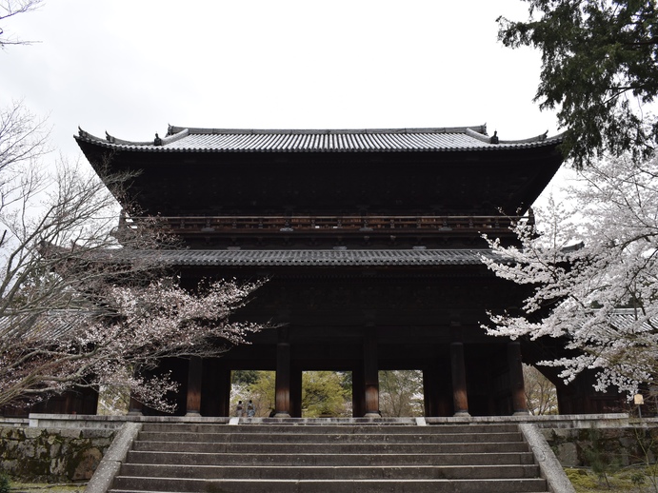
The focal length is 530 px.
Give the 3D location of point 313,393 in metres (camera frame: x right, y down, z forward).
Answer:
(-0.79, 7.70, 27.54)

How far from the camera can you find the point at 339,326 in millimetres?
15185

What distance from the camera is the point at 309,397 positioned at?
27516 millimetres

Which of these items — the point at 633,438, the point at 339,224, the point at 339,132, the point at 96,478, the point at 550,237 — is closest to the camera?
the point at 96,478

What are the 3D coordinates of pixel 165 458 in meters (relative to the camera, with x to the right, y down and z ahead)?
(-2.87, 3.71, 9.25)

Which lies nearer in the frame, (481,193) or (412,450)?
(412,450)

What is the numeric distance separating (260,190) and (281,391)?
262 inches

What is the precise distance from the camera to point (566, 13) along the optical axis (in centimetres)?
993

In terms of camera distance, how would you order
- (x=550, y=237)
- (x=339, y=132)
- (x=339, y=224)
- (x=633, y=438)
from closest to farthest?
(x=633, y=438), (x=550, y=237), (x=339, y=224), (x=339, y=132)

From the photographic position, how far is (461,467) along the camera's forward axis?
344 inches

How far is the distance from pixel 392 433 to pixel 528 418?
3.30 meters

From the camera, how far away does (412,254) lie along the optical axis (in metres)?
15.1

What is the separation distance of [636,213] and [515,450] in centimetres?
521

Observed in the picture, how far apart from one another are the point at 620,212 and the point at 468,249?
583 cm

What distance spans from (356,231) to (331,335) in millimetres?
3306

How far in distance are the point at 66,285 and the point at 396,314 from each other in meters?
8.58

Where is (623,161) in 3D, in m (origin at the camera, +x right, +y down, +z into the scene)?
(6.00, -1.74, 10.63)

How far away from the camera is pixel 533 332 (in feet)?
41.8

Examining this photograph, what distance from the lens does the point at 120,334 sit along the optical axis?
13625 millimetres

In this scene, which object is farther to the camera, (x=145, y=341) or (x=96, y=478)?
(x=145, y=341)

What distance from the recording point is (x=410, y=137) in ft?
73.1

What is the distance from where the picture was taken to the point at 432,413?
703 inches

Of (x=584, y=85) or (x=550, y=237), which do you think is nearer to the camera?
(x=584, y=85)
